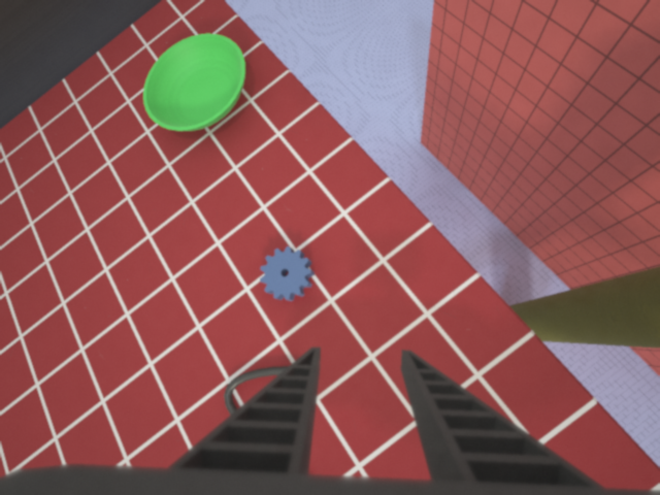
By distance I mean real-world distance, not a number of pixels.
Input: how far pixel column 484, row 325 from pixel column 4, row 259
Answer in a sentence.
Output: The straight-line distance between pixel column 484, row 325 and pixel column 4, row 259 is 16.3 in.
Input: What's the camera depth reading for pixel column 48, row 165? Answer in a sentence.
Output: Relative to the camera, pixel column 48, row 165 sits at a depth of 12.9 in.
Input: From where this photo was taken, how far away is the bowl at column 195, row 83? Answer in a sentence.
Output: The scene depth at the bowl at column 195, row 83 is 12.2 in.
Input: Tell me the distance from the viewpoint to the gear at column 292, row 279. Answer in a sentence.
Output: The estimated depth of the gear at column 292, row 279 from the camera is 9.3 in.
